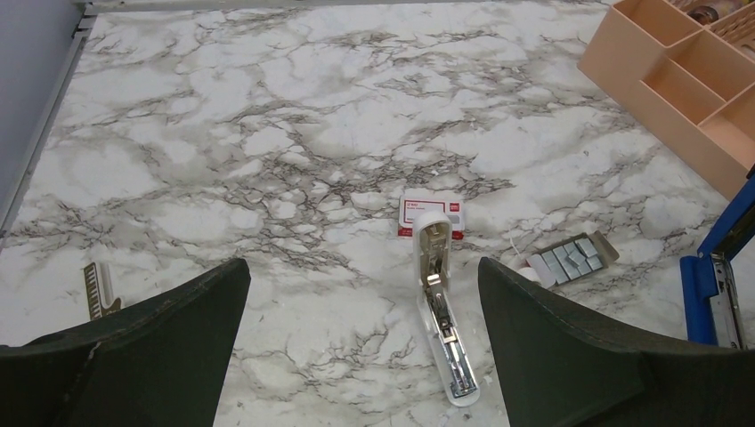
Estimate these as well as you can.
Is the red-and-white box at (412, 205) or the stapler at (431, 227) nearer my end effector? -> The stapler.
